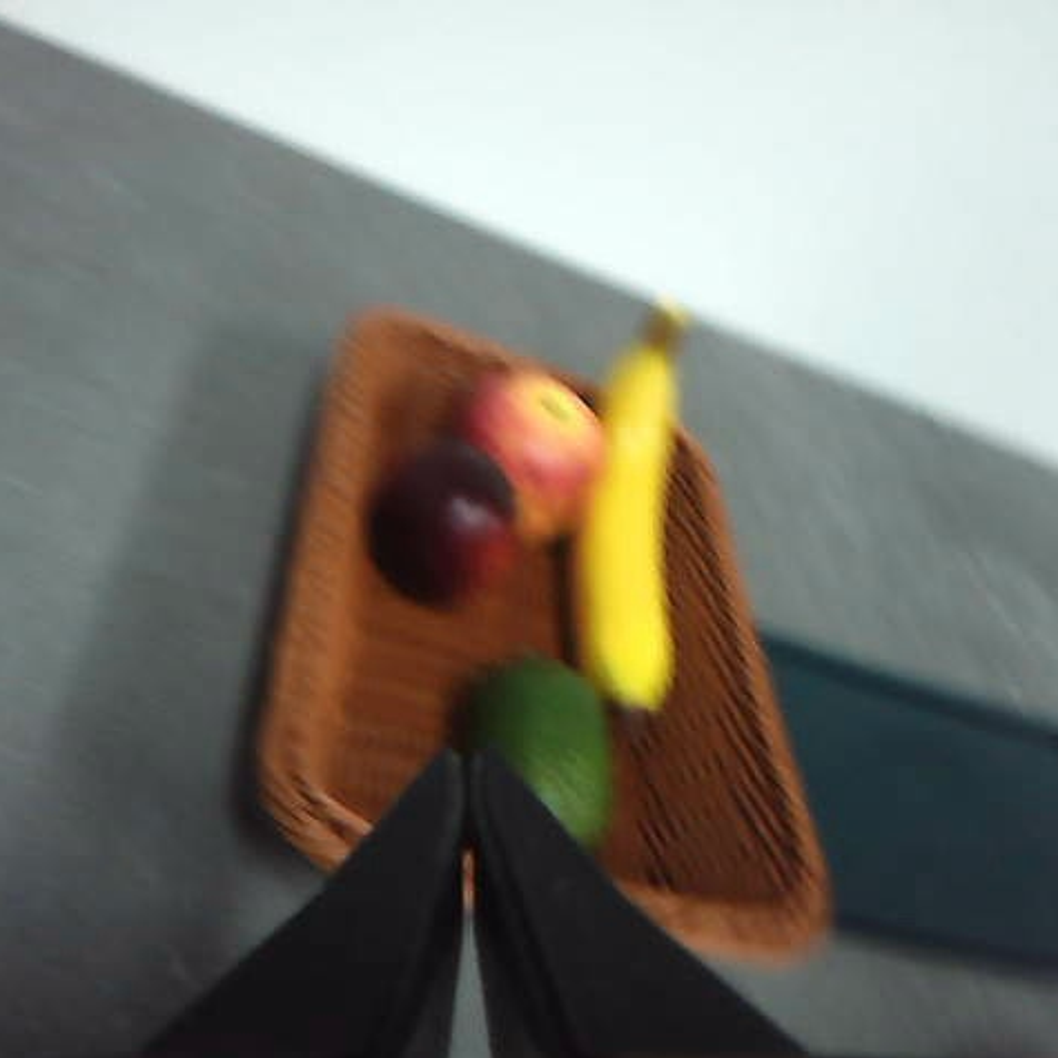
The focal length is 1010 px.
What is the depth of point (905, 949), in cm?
42.2
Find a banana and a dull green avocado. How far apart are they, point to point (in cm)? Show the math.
Banana: at (624, 535), depth ≈ 45.4 cm
Dull green avocado: at (544, 740), depth ≈ 33.3 cm
Gap across the image ≈ 8.1 cm
Depth gap = 45.4 − 33.3 = 12.1 cm
Distance = √(gap across the image² + depth gap²) = √(8.1² + 12.1²) = 14.6 cm
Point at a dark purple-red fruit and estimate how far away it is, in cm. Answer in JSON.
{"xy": [442, 520], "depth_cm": 39.5}
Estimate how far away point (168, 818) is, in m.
0.33
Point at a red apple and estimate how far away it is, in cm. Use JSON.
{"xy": [531, 442], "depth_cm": 43.5}
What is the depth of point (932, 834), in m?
0.48
